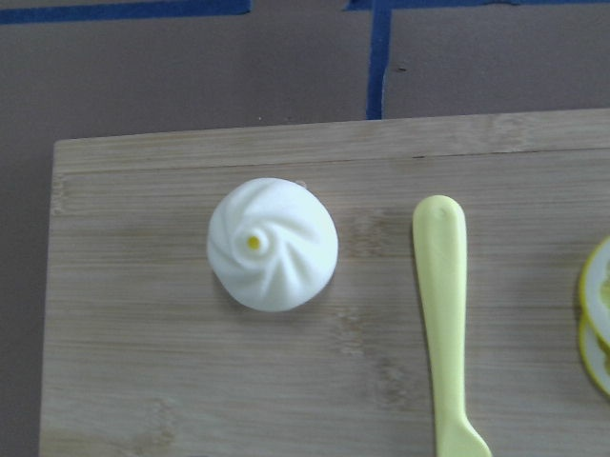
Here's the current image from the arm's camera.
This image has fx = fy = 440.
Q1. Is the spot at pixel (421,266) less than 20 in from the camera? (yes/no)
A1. yes

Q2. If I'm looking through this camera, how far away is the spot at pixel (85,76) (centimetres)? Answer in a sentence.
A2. The camera is separated from the spot at pixel (85,76) by 25.7 cm.

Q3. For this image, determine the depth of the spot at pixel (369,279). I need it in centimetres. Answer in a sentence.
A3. The spot at pixel (369,279) sits 20.1 cm from the camera.

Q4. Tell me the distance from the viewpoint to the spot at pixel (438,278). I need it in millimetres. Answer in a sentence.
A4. The depth of the spot at pixel (438,278) is 189 mm.

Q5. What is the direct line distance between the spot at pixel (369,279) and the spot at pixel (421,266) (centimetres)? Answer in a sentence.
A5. The straight-line distance between the spot at pixel (369,279) and the spot at pixel (421,266) is 2.4 cm.

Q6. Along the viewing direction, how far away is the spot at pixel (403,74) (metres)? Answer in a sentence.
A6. The spot at pixel (403,74) lies at roughly 0.223 m from the camera.

